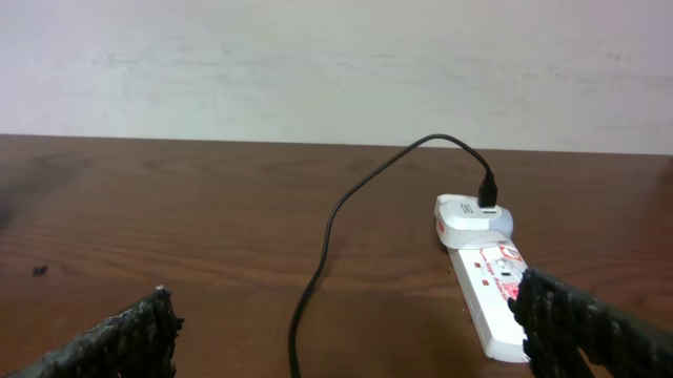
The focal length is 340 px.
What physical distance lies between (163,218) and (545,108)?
1.988ft

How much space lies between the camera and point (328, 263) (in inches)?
13.91

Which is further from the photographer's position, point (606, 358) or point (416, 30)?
point (416, 30)

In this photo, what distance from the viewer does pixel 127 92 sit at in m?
0.605

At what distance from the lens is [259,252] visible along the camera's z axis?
36.7 cm

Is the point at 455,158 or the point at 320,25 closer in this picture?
the point at 320,25

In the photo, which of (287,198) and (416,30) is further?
(416,30)

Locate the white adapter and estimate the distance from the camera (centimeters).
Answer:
(473, 218), 32.5 centimeters

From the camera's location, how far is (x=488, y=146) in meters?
0.604

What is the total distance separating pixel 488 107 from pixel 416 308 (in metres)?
0.407

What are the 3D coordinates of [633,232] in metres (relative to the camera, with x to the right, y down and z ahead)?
(0.351, 0.053, 0.395)

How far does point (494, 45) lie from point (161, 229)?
541 millimetres

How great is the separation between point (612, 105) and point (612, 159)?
0.291 feet

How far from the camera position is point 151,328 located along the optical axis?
0.085m

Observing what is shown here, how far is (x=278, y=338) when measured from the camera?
276mm

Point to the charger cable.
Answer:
(326,242)

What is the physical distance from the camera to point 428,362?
10.12 inches

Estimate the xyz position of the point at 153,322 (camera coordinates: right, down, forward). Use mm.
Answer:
(-45, 34, 85)

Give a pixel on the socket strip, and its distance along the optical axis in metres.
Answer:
(492,294), 0.280 metres

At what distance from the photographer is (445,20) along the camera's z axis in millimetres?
512
